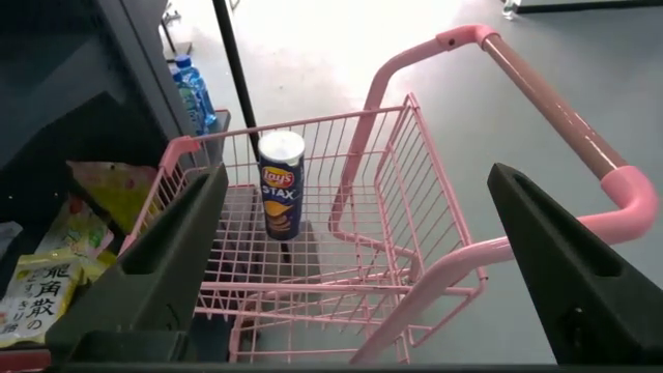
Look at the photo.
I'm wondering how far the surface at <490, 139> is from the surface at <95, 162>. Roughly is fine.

around 167 centimeters

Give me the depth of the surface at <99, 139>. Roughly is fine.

around 61 centimeters

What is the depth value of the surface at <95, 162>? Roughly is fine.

around 60 centimeters

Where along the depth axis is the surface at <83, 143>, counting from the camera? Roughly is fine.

around 62 centimeters

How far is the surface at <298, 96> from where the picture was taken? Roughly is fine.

around 211 centimeters

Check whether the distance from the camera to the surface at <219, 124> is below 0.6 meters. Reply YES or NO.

NO

